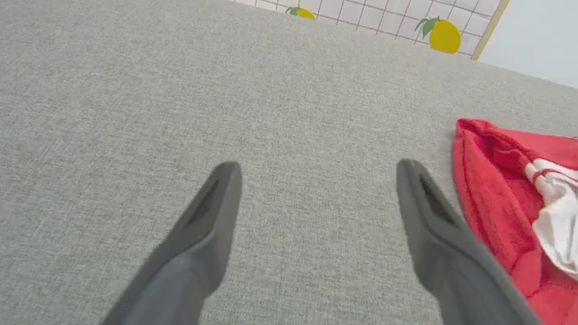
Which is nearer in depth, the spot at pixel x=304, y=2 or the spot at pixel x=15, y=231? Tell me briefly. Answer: The spot at pixel x=15, y=231 is closer to the camera.
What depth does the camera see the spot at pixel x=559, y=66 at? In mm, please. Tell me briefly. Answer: 1105 mm from the camera.
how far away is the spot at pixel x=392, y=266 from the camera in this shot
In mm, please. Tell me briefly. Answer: Looks like 197 mm.
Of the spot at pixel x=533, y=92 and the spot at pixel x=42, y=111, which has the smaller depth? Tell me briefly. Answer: The spot at pixel x=42, y=111 is nearer.
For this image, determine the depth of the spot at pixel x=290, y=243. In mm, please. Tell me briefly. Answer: I'd say 195 mm.
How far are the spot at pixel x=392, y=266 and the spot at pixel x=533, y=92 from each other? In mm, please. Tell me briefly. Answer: ~302 mm
